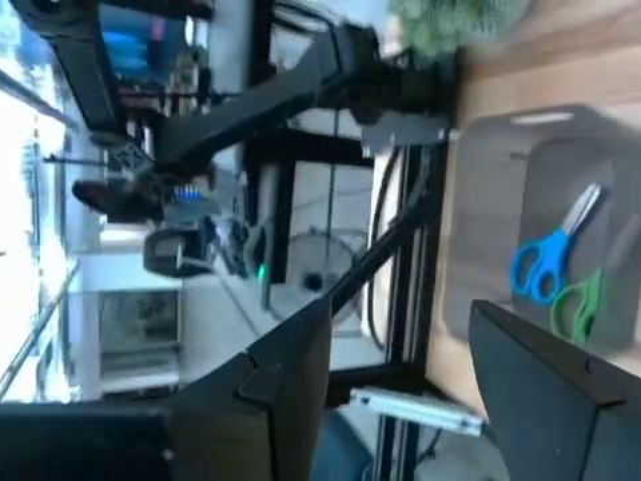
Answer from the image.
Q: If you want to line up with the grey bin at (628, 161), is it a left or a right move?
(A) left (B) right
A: B
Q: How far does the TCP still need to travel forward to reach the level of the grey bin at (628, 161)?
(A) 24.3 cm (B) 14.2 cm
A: A
